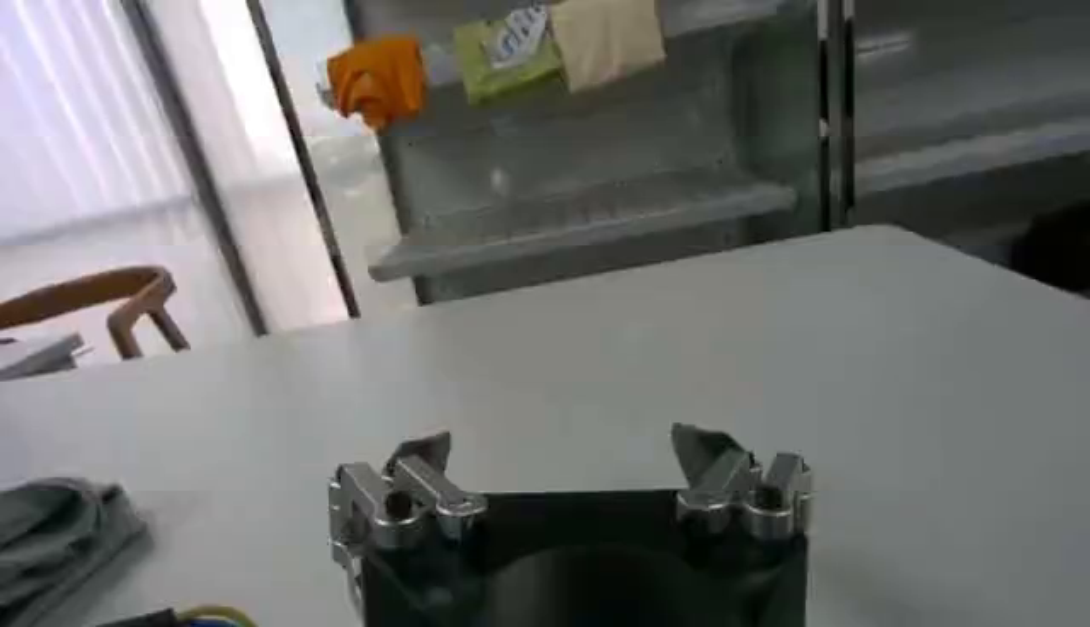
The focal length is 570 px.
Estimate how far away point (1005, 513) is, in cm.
23.6
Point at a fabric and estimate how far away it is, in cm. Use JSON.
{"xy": [607, 31], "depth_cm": 104.6}
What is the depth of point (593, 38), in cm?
104.7
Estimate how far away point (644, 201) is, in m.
1.25
